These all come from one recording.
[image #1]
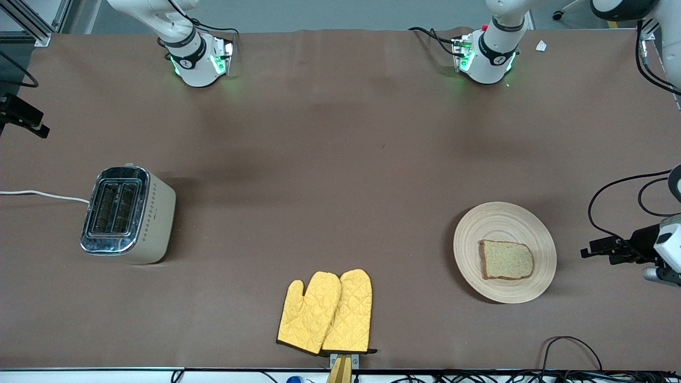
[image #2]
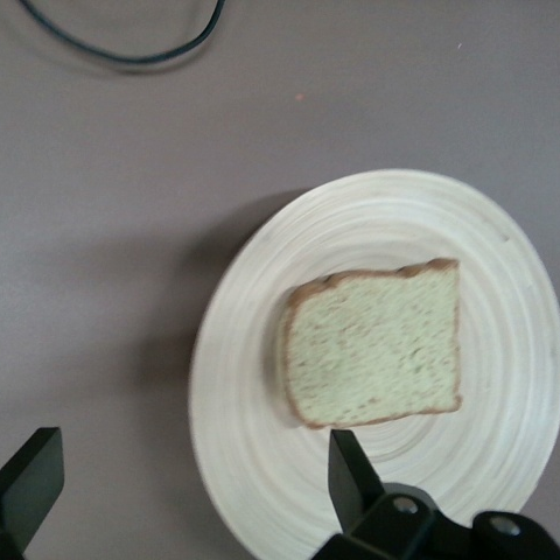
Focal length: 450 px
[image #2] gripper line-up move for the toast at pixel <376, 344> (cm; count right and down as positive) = 11.9, -0.5
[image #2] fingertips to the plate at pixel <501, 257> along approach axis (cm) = 19.1
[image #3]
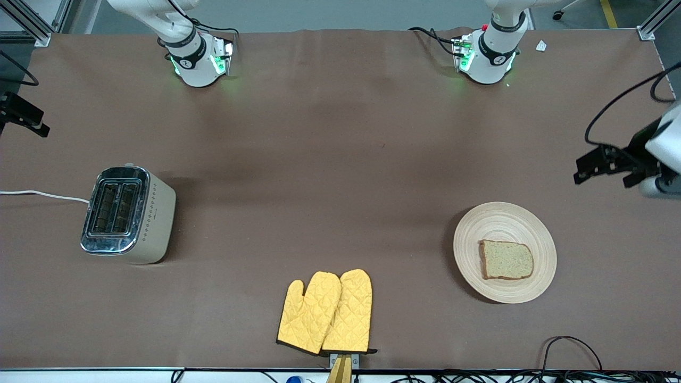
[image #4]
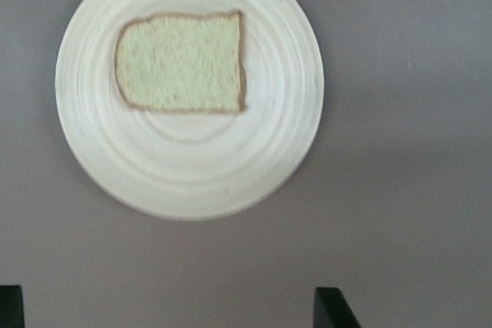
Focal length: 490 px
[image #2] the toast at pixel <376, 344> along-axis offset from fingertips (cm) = 16.1
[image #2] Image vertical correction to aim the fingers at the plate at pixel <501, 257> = up
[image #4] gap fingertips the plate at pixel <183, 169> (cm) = 42.6
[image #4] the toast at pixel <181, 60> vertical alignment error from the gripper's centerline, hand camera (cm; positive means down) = -10.6
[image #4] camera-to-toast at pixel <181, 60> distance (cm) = 55.8
